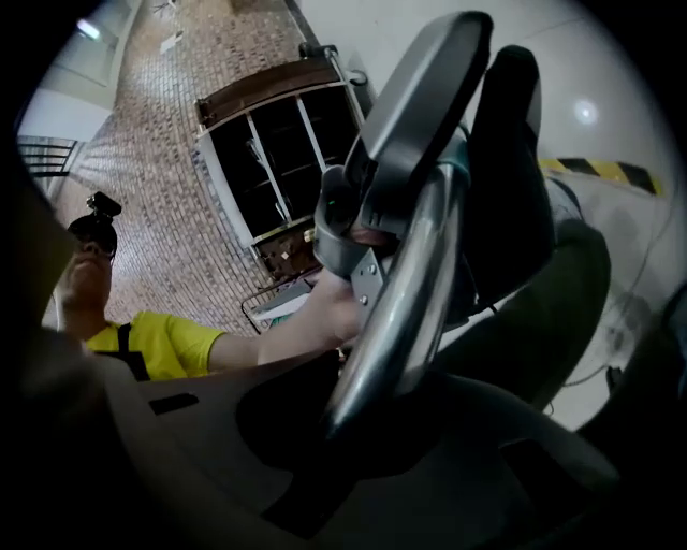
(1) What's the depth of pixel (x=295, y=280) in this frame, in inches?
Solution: About 45.9 in
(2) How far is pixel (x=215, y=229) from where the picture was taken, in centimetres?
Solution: About 112.5 cm
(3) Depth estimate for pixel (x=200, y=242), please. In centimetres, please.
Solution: About 112.2 cm
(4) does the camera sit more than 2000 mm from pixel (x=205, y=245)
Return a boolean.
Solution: False
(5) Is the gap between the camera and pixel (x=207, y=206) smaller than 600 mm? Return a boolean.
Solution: False
